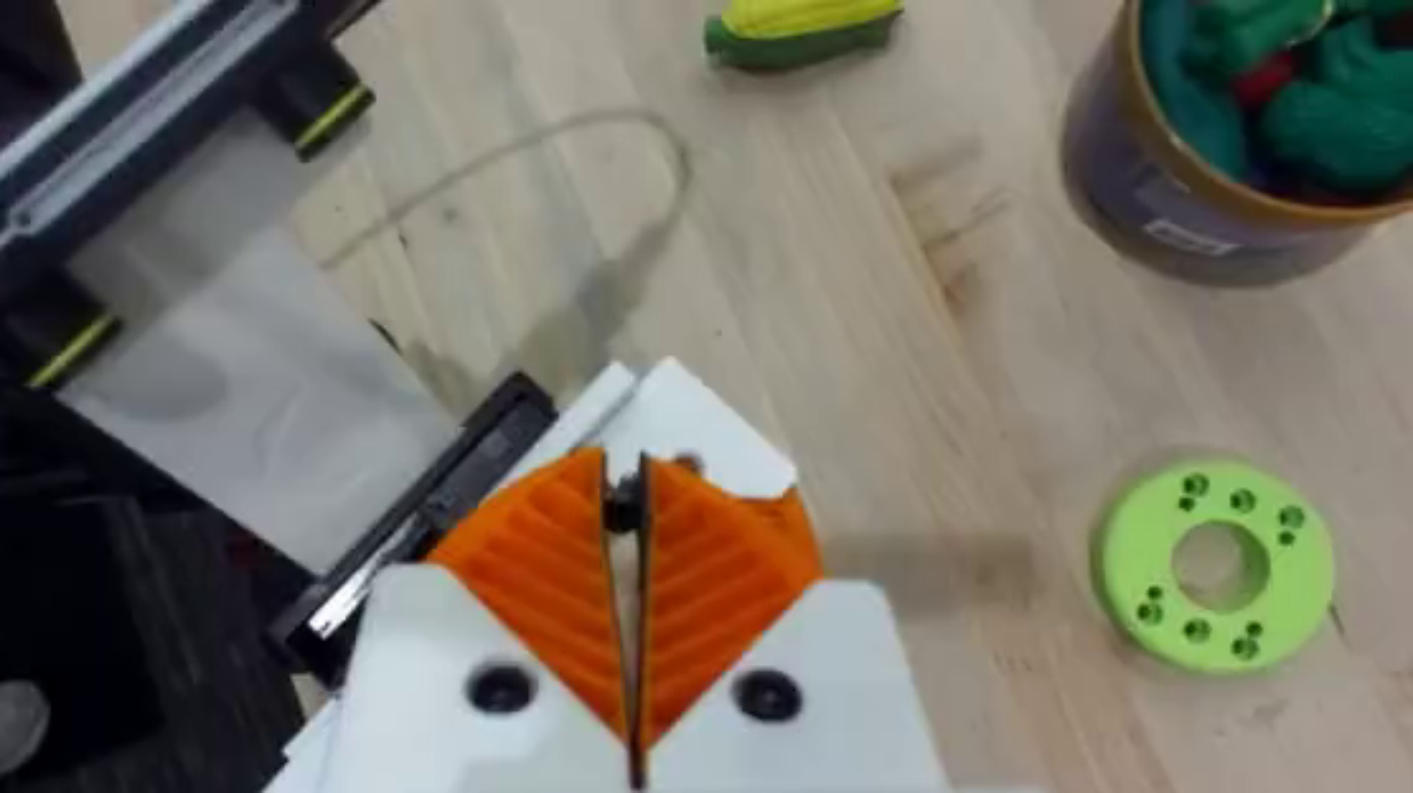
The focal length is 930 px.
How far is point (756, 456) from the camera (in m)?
0.267
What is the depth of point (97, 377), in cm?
19.0
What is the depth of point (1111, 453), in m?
0.412
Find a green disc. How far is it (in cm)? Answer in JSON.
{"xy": [1236, 634], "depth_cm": 38.2}
